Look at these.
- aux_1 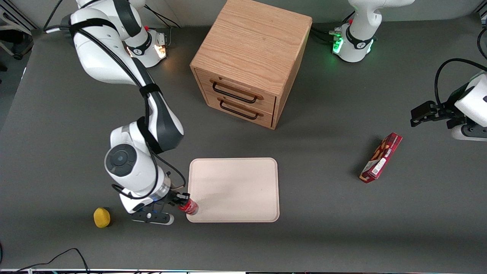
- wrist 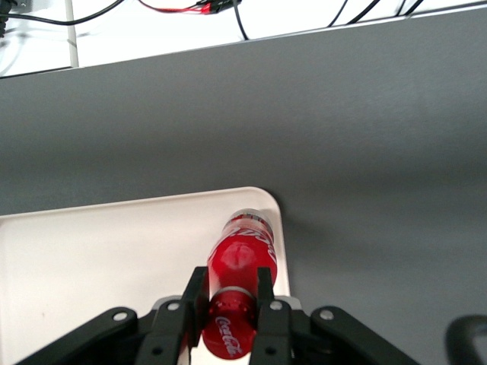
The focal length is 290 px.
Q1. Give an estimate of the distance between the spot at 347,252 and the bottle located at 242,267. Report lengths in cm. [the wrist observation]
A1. 20.8 cm

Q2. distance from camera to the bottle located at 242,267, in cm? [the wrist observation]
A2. 16.4 cm

